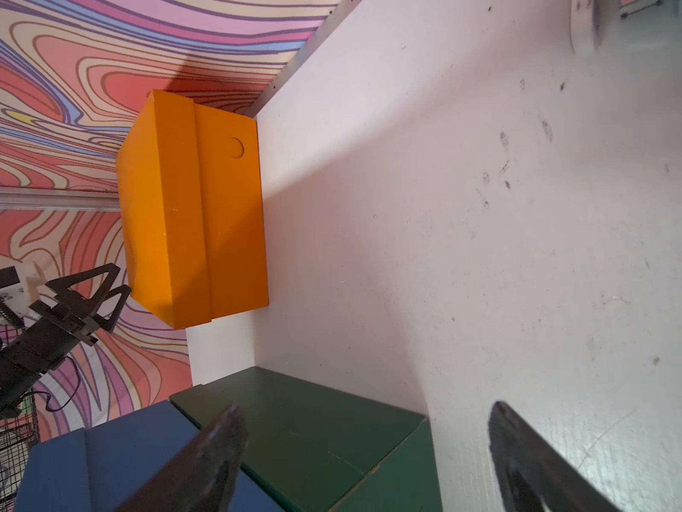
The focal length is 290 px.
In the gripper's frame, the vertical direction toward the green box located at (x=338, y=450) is down.
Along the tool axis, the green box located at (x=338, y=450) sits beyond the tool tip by 64 mm.
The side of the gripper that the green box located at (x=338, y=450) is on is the left.
